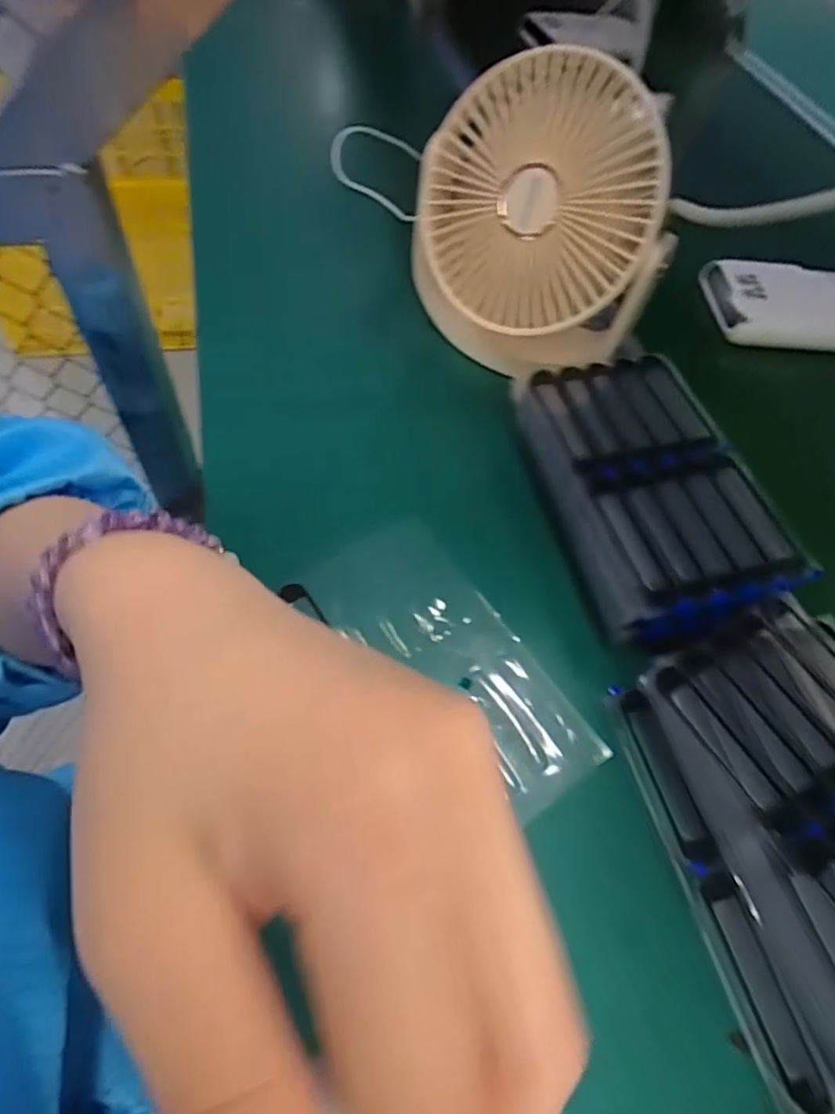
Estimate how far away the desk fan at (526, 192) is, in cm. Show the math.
Edges: (543, 46), (543, 369)
Real span ≈ 20.7 cm
Span in the image = 369 - 46 = 323 px
Focal length ≈ 590 px
Distance = focal length × real span / span in the image = 590 × 20.7 / 323 = 37.8 cm
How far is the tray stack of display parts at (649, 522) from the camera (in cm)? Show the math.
Edges: (543, 371), (678, 646)
Real span ≈ 17.9 cm
Span in the image = √((678 - 543)² + (646 - 371)²) = 306 px
Distance = focal length × real span / span in the image = 590 × 17.9 / 306 = 34.5 cm
